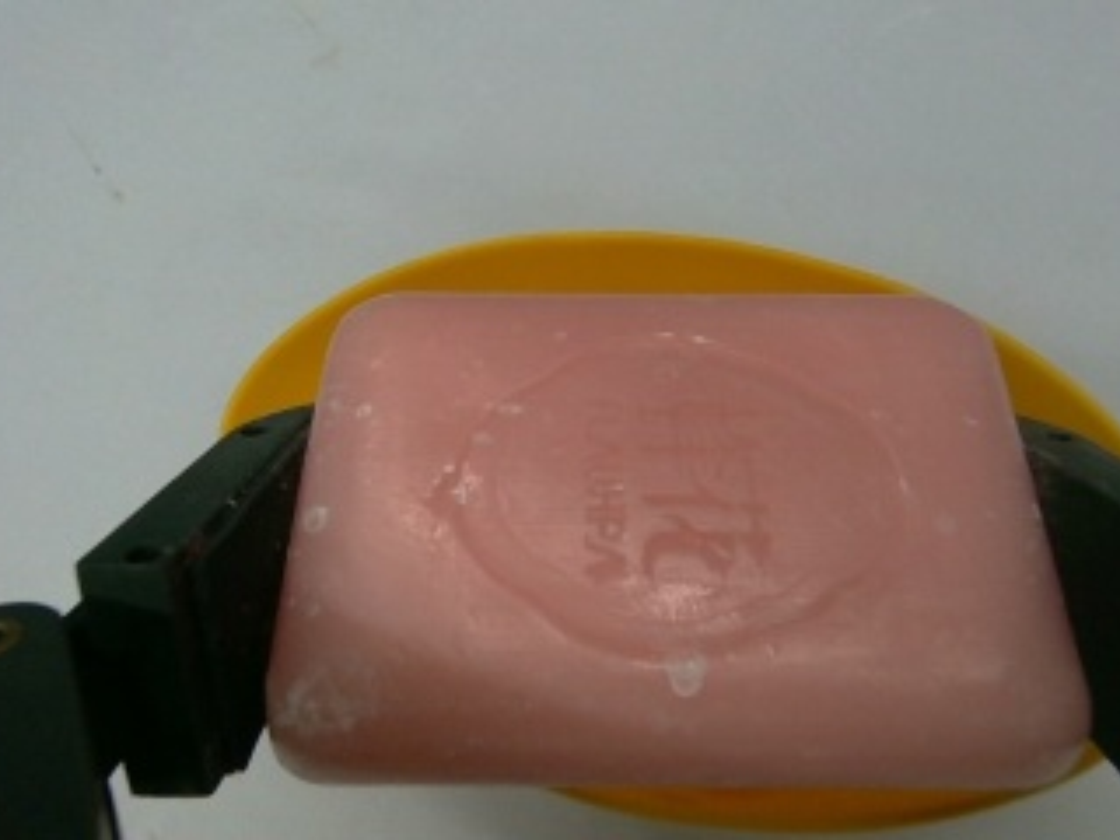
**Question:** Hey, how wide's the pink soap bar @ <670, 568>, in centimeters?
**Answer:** 4.9 centimeters

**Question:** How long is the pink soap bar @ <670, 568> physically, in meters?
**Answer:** 0.075 meters

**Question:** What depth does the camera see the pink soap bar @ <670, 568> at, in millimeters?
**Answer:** 71 millimeters

